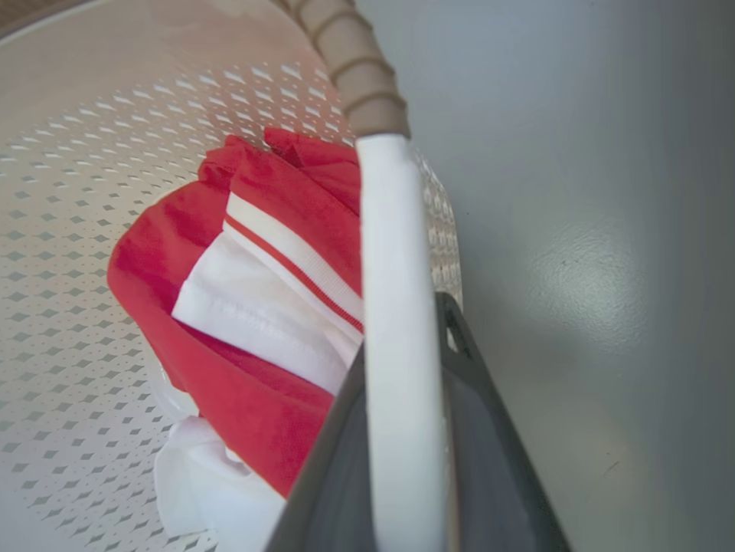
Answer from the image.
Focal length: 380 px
What's the distance from my viewpoint to the surface at x=536, y=248, in inches?
7.6 in.
What is the distance between the camera and the surface at x=583, y=395, in inches?
7.1 in.
Need depth of the surface at x=694, y=47 from the camera. I need it in inches.
6.2 in.
The surface at x=217, y=416 — depth, in inches?
6.2 in.
Please report the distance between the lens and the surface at x=230, y=273. I need it in inches.
6.7 in.
how far between the surface at x=536, y=248 and the surface at x=217, y=416
I need it in inches.
6.7 in.
